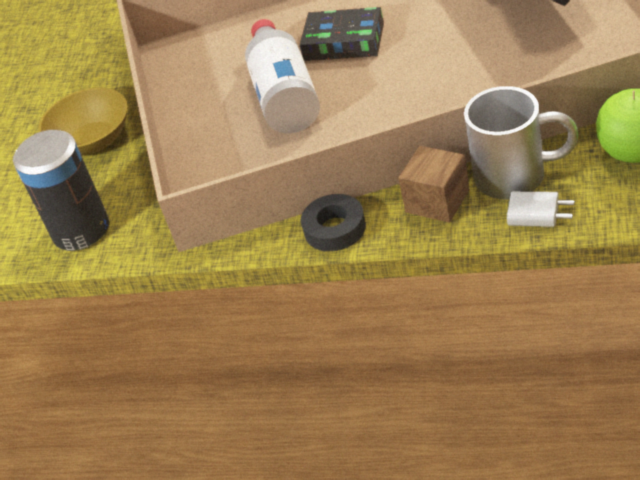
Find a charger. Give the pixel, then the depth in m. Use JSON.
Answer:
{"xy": [535, 209], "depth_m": 1.197}

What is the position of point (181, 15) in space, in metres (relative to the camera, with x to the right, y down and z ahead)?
(-0.176, -0.285, 1.545)

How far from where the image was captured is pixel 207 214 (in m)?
1.25

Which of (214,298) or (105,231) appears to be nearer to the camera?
(105,231)

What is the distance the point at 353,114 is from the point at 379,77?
0.07 meters

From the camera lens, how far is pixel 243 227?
4.183 ft

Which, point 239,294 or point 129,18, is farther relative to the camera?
point 239,294

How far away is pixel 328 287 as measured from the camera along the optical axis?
2319 millimetres

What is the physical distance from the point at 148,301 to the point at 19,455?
0.39m

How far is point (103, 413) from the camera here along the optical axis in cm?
220.9

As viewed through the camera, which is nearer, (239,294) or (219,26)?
(219,26)

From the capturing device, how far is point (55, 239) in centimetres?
130.2

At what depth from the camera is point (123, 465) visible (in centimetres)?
211.7

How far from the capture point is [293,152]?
4.427 feet

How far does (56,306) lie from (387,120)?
1.26 meters

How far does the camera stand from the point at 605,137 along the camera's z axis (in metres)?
1.21

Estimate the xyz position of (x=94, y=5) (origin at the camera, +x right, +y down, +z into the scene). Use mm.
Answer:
(-307, -319, 1653)

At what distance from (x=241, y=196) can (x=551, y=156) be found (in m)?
0.32
